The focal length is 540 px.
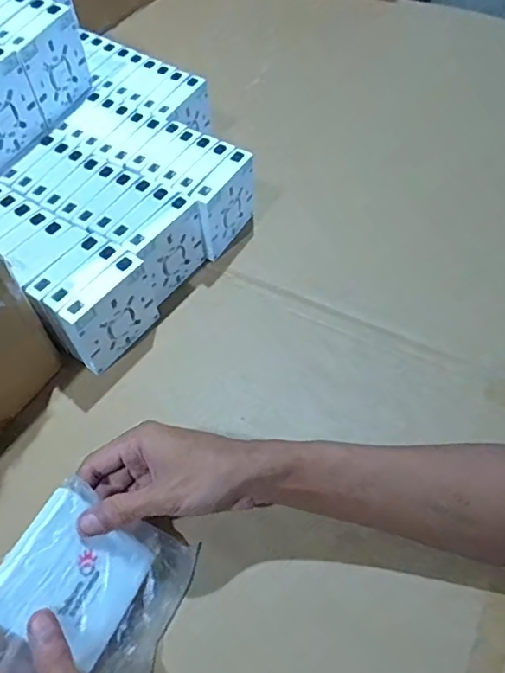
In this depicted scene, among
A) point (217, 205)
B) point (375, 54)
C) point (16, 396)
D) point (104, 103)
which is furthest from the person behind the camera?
point (375, 54)

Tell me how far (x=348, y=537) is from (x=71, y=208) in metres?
0.388

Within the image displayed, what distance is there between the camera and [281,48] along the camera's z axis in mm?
924

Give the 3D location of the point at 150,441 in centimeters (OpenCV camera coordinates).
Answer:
(-7.1, 7.4, 37.8)

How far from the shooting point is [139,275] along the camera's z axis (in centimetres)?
48.7

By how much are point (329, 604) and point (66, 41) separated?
590 millimetres

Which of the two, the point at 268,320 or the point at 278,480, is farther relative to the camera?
the point at 268,320

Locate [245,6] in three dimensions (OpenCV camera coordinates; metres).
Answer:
(-0.012, -0.544, 0.886)

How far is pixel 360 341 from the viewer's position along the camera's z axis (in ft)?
1.726

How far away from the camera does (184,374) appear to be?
1.685 feet

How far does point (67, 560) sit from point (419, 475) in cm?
24.7

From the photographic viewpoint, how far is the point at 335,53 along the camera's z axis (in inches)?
37.08

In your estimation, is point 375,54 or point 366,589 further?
point 375,54

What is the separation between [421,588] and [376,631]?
4.5 centimetres

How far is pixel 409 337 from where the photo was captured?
52.6 cm

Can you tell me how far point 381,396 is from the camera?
0.493 m

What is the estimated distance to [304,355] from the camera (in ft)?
1.716

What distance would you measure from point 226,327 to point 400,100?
0.624 metres

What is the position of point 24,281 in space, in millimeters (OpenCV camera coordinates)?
(-196, -47, 463)

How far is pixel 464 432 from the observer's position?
18.53 inches

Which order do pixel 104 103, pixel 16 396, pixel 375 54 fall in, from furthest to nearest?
1. pixel 375 54
2. pixel 104 103
3. pixel 16 396

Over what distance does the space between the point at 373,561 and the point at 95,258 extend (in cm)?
34.4

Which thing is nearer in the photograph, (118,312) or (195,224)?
(118,312)
